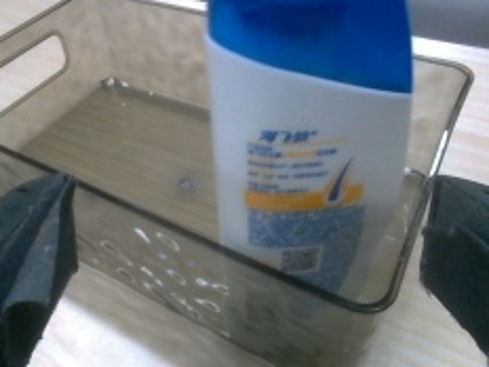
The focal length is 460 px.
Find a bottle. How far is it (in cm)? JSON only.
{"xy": [306, 17], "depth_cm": 9.8}
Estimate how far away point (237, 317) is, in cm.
18.6
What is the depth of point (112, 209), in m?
0.181
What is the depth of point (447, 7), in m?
1.592
